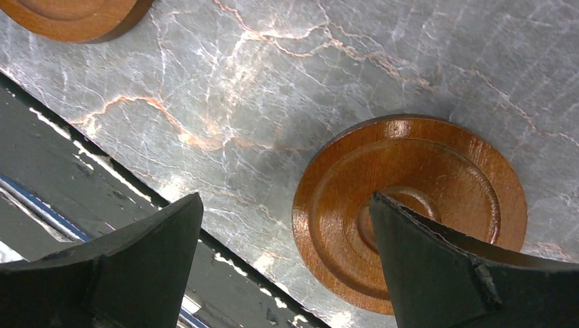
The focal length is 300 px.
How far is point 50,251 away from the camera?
21.3 cm

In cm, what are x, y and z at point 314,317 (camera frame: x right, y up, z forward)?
(1.6, -9.8, 19.0)

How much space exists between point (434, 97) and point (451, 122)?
0.014m

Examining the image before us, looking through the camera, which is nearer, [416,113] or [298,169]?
[416,113]

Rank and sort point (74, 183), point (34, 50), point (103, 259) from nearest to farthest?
point (103, 259), point (34, 50), point (74, 183)

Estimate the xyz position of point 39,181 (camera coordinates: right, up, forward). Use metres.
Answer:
(-0.167, -0.012, 0.197)

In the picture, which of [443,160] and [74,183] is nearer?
[443,160]

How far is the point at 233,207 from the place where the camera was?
176 mm

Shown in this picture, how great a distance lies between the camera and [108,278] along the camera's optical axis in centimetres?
7.2

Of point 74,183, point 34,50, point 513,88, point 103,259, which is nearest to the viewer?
point 103,259

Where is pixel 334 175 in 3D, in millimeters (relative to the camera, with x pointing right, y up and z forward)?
(23, -6, 151)

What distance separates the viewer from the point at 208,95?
15.7 cm

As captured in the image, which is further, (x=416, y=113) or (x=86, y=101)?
(x=86, y=101)

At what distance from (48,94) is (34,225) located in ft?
0.317

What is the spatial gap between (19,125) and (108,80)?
75 millimetres

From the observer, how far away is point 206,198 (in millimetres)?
178

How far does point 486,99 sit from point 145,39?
6.60 inches

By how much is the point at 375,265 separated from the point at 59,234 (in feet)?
0.699

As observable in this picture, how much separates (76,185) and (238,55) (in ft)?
0.461

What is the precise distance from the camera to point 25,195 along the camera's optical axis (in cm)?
20.1

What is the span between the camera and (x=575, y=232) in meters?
0.142

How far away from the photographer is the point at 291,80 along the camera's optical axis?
146 mm

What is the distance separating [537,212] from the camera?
14.2cm
